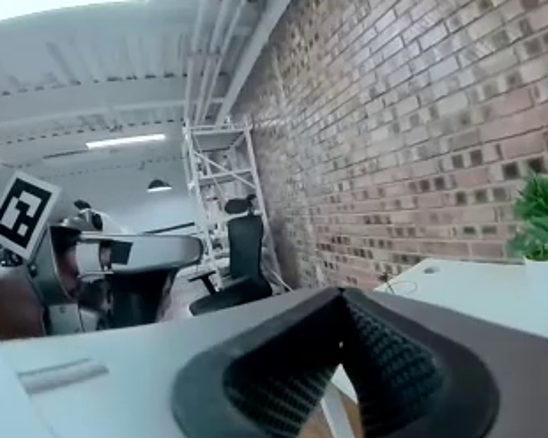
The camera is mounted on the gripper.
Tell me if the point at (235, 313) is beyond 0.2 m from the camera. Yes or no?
No

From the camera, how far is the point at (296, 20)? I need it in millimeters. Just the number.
1388

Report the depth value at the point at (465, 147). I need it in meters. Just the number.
0.656

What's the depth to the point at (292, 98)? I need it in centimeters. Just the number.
166.0

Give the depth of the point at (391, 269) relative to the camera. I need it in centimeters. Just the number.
116.2

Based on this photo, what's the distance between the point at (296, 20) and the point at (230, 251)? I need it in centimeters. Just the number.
184.8

